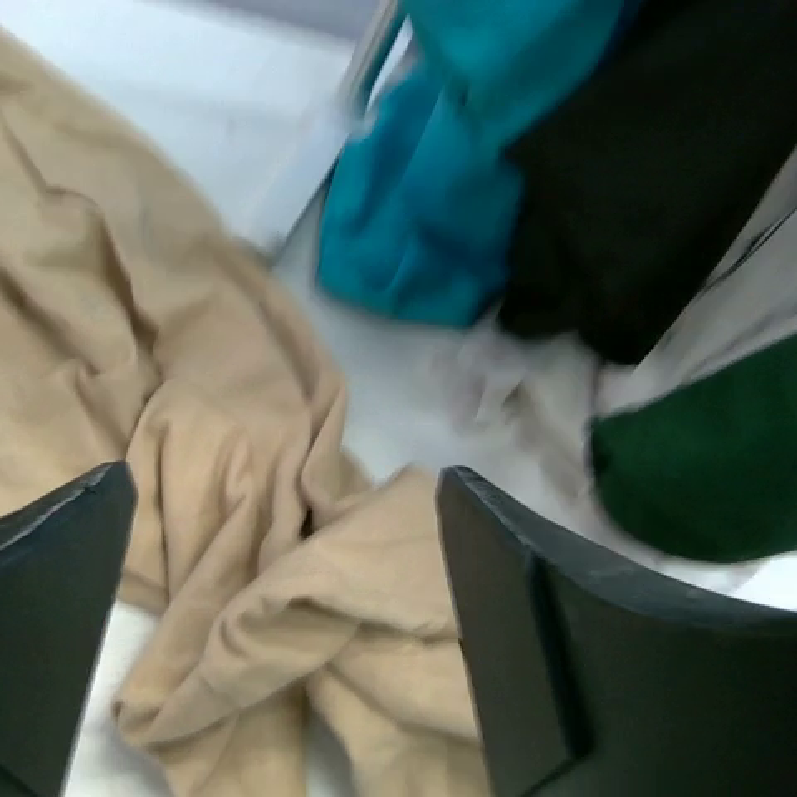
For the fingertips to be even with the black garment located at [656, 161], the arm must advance 13.8 centimeters.
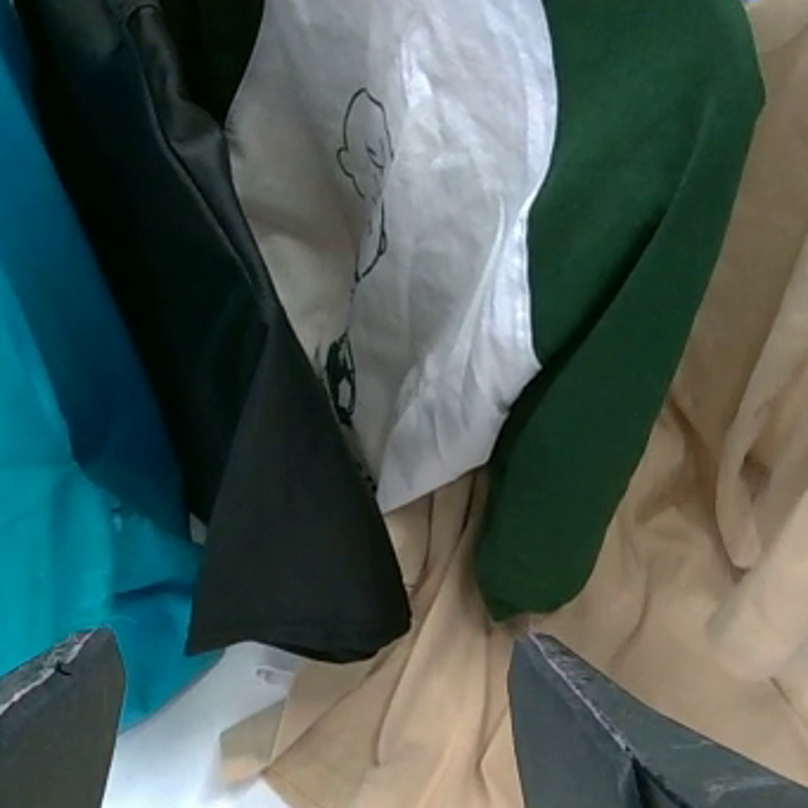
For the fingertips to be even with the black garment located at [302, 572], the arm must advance 14.5 centimeters.
